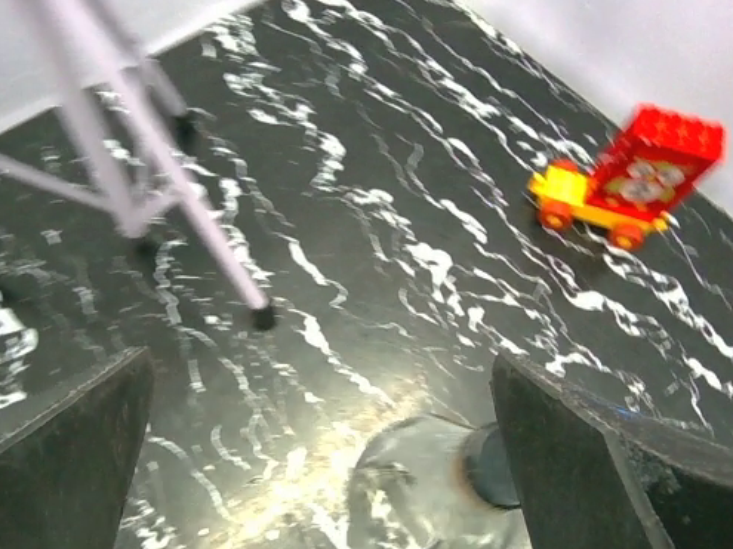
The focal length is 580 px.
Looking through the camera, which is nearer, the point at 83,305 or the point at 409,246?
the point at 83,305

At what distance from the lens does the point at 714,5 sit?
50.4 cm

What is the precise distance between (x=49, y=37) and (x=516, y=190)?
406 millimetres

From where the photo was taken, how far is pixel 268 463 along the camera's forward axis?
16.58 inches

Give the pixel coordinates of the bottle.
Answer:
(437, 505)

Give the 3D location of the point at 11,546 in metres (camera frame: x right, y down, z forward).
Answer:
(-0.052, 0.040, 0.079)

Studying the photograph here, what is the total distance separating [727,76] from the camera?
0.526 metres

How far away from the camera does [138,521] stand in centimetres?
39.3

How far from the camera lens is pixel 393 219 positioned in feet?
1.737

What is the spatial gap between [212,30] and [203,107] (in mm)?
107

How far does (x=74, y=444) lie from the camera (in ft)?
0.328

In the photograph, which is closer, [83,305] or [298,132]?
[83,305]

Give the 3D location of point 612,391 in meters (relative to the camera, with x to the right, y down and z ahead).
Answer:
(0.198, 0.095, 0.476)

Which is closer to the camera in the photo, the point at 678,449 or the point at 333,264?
the point at 678,449

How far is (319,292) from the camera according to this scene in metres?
0.489

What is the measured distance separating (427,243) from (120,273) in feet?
0.873

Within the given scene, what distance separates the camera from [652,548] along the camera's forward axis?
0.079 metres
